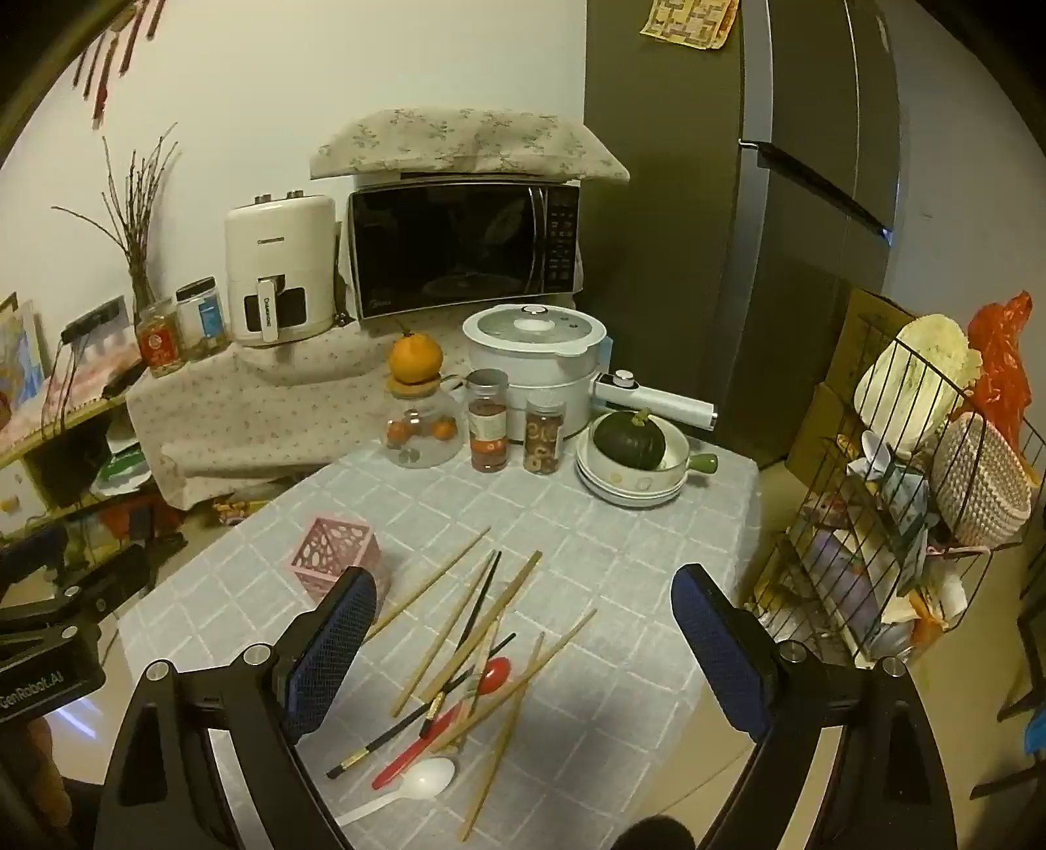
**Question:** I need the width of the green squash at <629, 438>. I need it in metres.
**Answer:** 0.098 m

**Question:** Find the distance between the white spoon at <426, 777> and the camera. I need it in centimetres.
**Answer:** 25.8 cm

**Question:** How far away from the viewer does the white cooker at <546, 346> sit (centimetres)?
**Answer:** 55.0 cm

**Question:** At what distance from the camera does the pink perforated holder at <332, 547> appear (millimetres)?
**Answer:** 398 mm

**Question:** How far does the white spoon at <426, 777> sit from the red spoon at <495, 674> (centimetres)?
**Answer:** 12.6 cm

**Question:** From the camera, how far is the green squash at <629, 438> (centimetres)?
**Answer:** 51.4 cm

